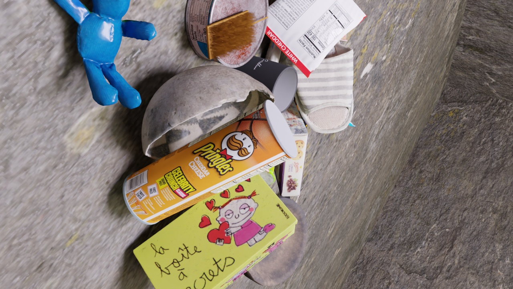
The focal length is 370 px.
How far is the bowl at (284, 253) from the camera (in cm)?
68.8
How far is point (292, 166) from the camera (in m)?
0.705
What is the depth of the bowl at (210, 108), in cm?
48.0
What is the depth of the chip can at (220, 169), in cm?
46.3
